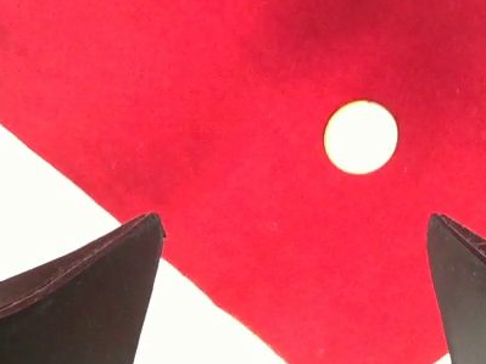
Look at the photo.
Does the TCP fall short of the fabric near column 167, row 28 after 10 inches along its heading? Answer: no
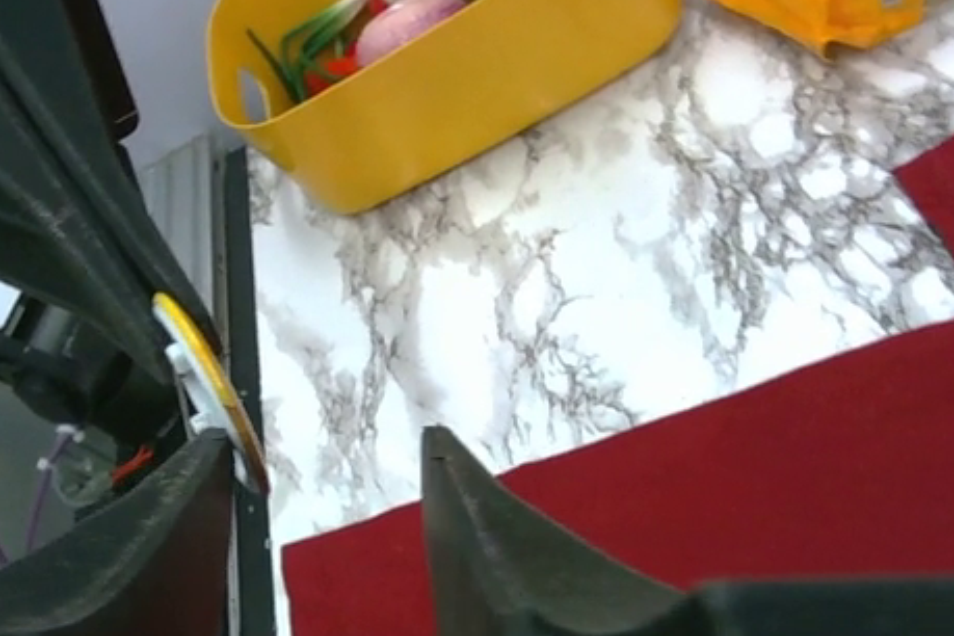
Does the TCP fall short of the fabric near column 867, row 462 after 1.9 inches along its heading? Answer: yes
